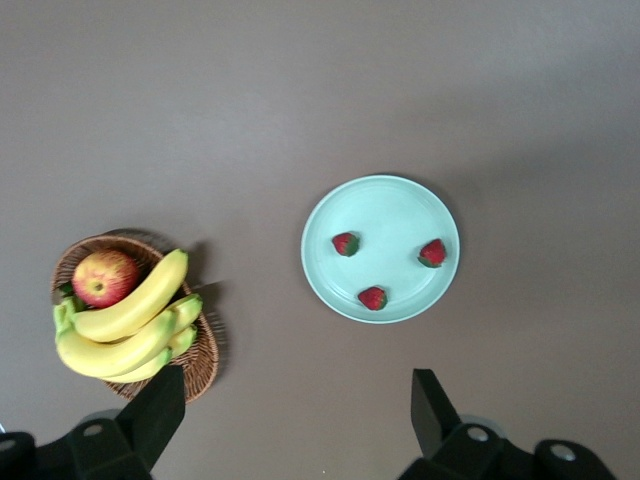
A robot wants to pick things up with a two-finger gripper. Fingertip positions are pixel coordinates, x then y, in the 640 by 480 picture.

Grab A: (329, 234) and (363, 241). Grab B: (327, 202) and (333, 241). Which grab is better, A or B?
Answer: A

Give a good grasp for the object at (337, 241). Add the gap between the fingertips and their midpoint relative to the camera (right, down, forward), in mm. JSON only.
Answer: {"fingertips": [[344, 223], [345, 258]], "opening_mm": 48, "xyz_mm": [29, -4, 506]}

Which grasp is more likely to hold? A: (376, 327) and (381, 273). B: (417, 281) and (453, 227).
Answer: A

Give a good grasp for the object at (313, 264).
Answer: [[406, 254], [464, 254]]

